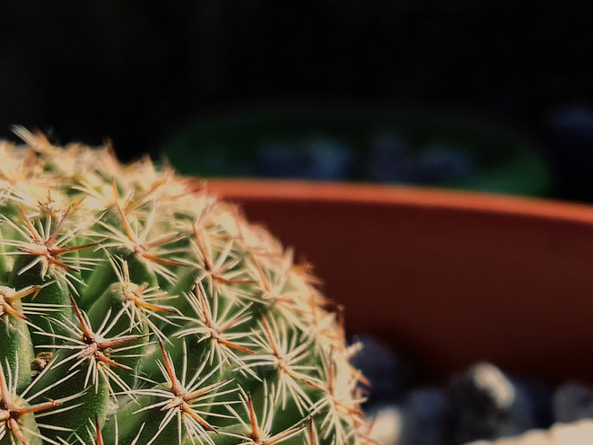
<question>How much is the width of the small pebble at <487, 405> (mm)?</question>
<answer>14mm.</answer>
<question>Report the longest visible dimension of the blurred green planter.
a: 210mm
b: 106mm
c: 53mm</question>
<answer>b</answer>
